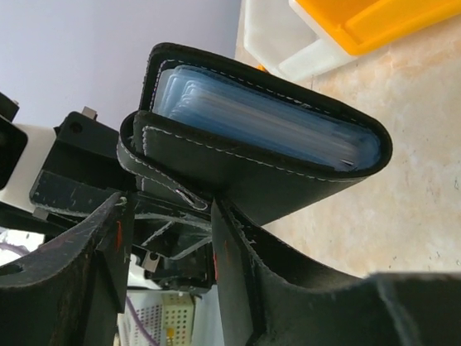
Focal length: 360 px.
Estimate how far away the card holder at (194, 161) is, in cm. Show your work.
True span ≈ 7.0 cm
Edge pixels: (139, 108), (350, 185)
Span in the image = √((350 − 139)² + (185 − 108)²) = 225 px
Depth = focal length × true span ÷ span in the image = 360 × 7.0 ÷ 225 = 11.2 cm
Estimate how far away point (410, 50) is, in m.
0.26
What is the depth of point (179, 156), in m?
0.12
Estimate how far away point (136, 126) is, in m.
0.11
